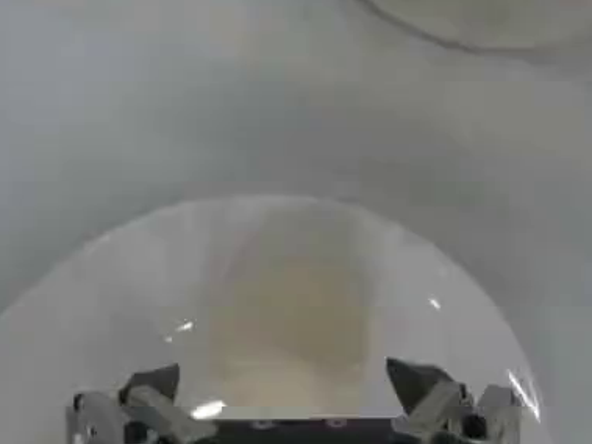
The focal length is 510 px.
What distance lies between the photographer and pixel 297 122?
0.272 meters

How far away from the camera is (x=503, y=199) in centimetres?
30.6

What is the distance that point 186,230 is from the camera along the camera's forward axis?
22.8 cm

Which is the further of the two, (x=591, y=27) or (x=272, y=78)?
(x=591, y=27)

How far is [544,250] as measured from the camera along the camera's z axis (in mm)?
311

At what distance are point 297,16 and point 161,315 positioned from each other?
0.171 metres

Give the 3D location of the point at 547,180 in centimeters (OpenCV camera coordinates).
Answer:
(15.0, -2.4, 31.6)

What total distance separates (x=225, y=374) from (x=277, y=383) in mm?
26

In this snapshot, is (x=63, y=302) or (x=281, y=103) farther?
(x=281, y=103)

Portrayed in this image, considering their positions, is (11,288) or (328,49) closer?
(11,288)

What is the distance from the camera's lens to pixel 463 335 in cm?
26.7

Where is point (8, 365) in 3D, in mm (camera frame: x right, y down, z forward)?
(-121, 60, 203)

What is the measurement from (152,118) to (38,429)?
15.2 cm

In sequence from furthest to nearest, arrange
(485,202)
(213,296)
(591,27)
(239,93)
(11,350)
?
(591,27) > (485,202) > (239,93) > (213,296) > (11,350)

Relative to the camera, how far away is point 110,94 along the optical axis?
0.244m

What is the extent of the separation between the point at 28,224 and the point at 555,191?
0.964 feet

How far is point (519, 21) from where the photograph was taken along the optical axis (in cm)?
31.8

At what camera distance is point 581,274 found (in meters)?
0.318

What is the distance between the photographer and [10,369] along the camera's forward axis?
204mm

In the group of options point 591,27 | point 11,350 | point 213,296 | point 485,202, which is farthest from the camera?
point 591,27

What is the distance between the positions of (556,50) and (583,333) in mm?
173

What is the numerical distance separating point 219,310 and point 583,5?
29.6 centimetres

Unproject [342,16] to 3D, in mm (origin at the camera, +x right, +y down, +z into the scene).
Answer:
(25, -112, 286)
